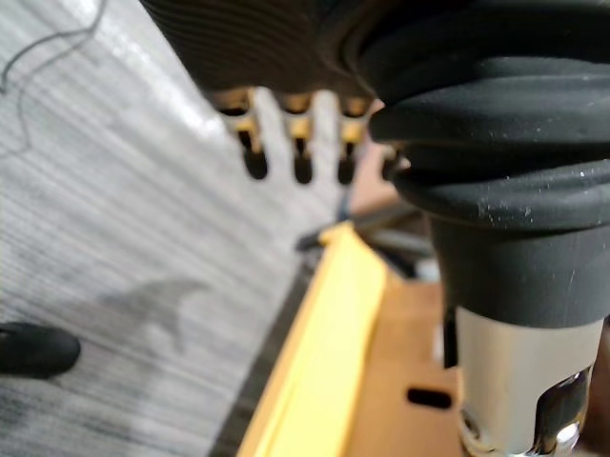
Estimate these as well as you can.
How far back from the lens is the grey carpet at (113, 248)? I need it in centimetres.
It's about 53 centimetres away.
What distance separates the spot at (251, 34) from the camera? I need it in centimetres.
It's 7 centimetres away.
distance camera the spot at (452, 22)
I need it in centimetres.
That's 5 centimetres.
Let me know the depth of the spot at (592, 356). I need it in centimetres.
About 5 centimetres from the camera.
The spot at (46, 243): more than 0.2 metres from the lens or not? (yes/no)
Yes
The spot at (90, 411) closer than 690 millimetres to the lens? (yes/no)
Yes
